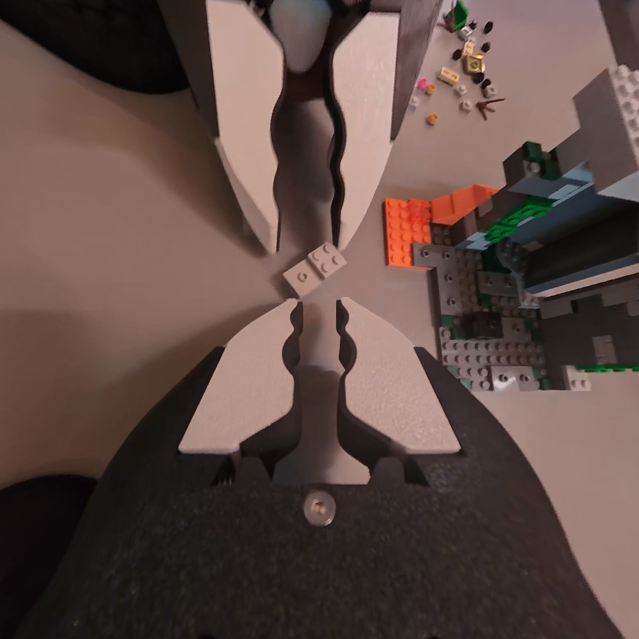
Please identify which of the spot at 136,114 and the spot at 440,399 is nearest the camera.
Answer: the spot at 440,399
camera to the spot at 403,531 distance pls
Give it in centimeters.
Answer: about 4.7 cm
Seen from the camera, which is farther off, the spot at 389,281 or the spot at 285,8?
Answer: the spot at 389,281
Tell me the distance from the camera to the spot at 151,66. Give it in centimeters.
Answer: about 15.4 cm
